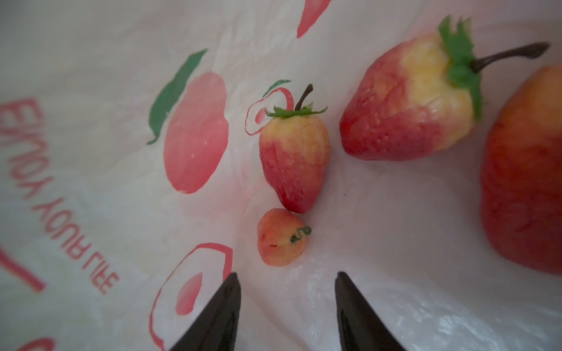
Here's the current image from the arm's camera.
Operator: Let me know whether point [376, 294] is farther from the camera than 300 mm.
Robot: no
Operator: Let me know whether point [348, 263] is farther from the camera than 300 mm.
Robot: no
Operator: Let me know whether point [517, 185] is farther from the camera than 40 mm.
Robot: yes
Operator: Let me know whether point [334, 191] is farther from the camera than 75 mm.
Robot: yes
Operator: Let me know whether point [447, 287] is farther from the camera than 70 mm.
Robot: yes
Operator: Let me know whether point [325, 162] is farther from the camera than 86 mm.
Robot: yes
